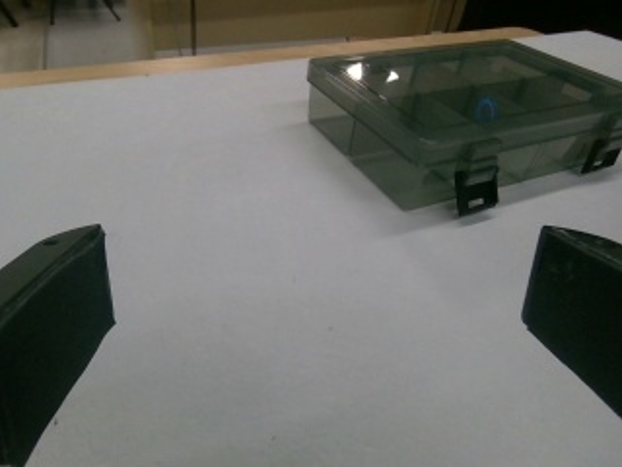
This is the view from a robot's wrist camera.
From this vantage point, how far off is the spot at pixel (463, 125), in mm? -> 242 mm.
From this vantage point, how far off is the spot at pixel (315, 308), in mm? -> 192 mm.
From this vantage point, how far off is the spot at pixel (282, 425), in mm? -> 150 mm.
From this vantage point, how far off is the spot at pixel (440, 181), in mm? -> 244 mm.
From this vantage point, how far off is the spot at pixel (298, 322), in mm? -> 185 mm.
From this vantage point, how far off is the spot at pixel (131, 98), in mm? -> 338 mm.
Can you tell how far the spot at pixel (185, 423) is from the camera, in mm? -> 146 mm.
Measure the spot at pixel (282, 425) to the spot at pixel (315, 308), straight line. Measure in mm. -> 56 mm.
